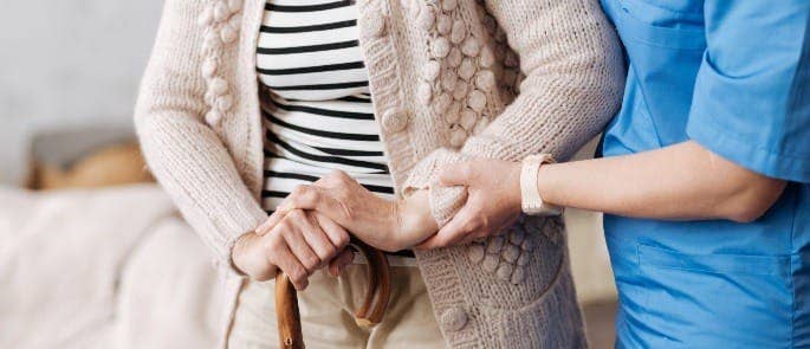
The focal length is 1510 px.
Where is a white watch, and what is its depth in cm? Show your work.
Pixel: (531, 187)
Endpoints: (531, 155), (538, 214)
Size in the image = √((538 − 531)² + (214 − 155)²) = 59 px
Physical size ≈ 6.0 cm
Distance = focal length × physical size / size in the image = 1510 × 6.0 / 59 = 153.6 cm
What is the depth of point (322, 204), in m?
1.569
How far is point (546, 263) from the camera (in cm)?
168.8
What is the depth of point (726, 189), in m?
1.388
